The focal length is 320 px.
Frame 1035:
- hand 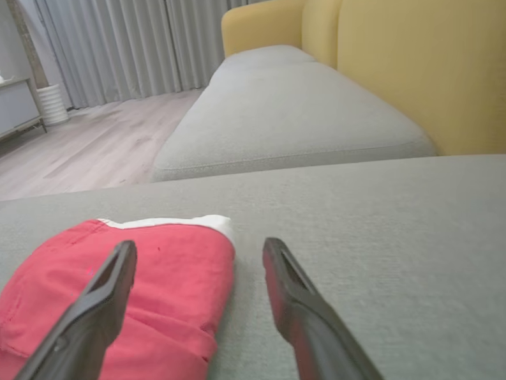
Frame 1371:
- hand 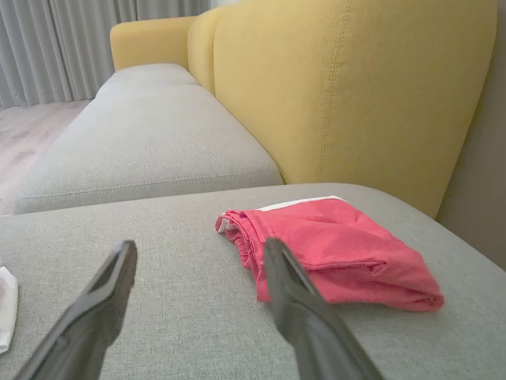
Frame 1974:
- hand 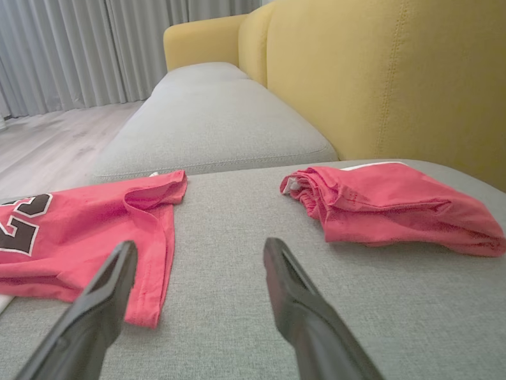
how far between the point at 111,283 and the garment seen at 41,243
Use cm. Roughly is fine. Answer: 26 centimeters.
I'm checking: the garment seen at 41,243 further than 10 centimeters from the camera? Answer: Yes.
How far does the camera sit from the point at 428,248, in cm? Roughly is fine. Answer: 30 centimeters.
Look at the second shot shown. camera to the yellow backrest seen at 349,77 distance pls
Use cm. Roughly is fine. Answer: 55 centimeters.
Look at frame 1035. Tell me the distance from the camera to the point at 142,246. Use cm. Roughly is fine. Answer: 22 centimeters.
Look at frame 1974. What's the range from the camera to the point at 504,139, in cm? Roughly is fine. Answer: 65 centimeters.
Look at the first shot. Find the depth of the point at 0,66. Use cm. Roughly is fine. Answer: 254 centimeters.
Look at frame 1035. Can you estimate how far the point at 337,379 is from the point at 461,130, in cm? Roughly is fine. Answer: 65 centimeters.
